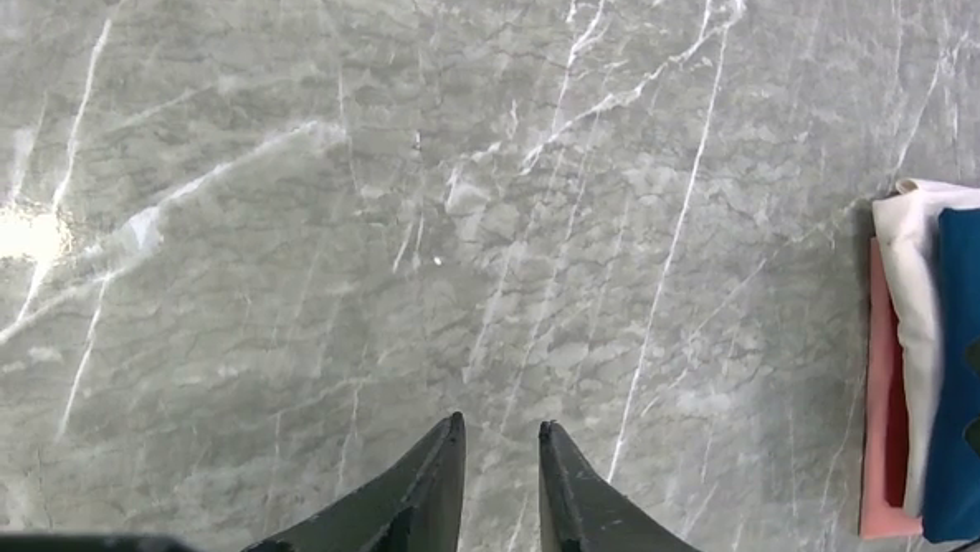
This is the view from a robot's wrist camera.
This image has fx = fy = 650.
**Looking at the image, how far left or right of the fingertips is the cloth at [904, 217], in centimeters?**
Right by 27.2 centimeters.

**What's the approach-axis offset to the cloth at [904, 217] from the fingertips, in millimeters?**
290 millimeters.

